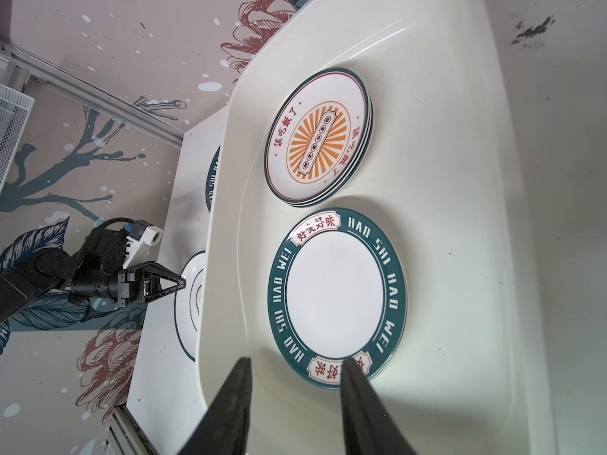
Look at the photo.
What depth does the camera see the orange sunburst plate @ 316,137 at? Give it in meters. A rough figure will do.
0.36
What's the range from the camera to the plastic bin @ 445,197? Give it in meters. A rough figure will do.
0.25
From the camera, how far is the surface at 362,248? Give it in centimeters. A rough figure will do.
28
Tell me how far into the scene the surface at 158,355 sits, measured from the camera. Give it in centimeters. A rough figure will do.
57
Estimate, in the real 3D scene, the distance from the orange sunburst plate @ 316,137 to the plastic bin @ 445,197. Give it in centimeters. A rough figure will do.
18
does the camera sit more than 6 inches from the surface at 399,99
Yes
